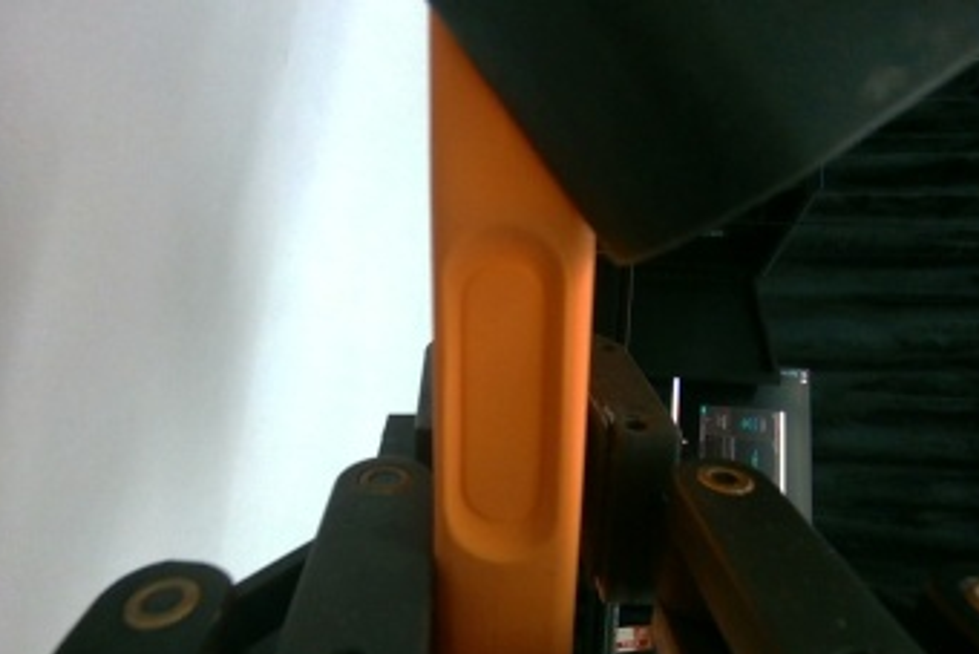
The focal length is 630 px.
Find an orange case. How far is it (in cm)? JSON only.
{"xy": [513, 252], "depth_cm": 5.2}
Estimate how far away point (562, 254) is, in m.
0.05
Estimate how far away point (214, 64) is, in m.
0.16
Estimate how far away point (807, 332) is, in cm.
201.5
